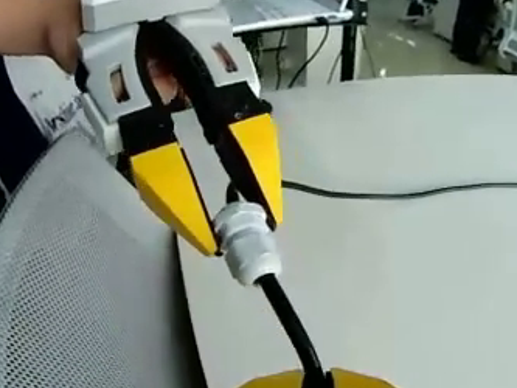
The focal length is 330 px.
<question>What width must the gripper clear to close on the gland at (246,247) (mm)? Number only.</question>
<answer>22</answer>
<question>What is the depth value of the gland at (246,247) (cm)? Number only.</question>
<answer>12.1</answer>
